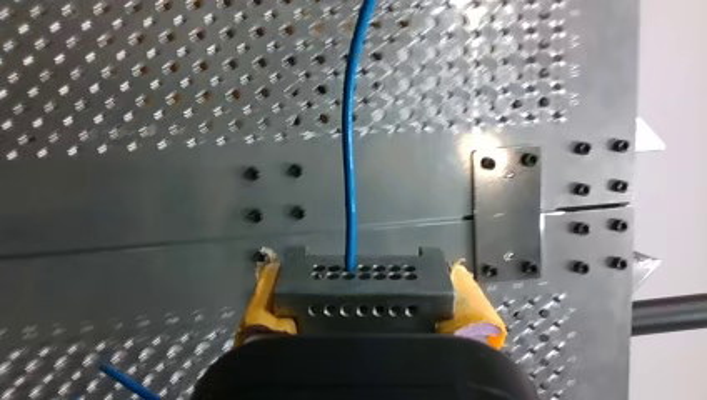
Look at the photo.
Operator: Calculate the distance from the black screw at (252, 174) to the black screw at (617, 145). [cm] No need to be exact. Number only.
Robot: 27
